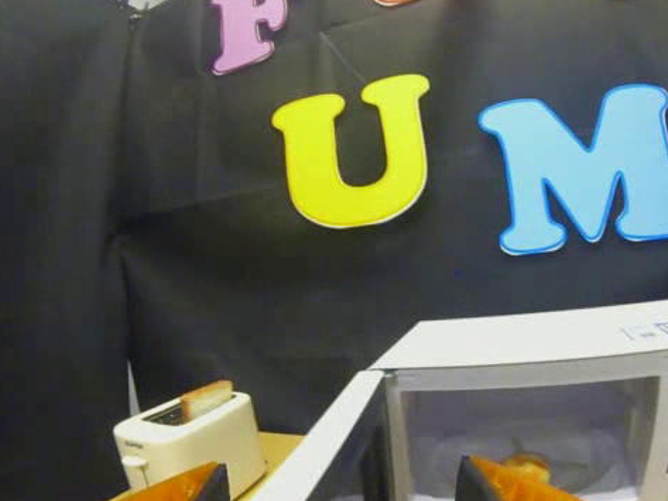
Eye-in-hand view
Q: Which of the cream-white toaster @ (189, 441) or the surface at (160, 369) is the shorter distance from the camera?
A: Looks like the cream-white toaster @ (189, 441).
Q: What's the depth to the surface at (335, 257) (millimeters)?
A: Roughly 846 mm from the viewpoint.
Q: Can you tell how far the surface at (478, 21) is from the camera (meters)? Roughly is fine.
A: It's about 0.75 m away.
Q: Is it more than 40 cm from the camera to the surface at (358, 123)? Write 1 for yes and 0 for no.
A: 1
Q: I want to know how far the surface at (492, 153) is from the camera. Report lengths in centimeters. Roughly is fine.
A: About 75 cm.
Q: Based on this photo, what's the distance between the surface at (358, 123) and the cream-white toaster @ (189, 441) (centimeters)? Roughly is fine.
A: Estimated: 68 cm.
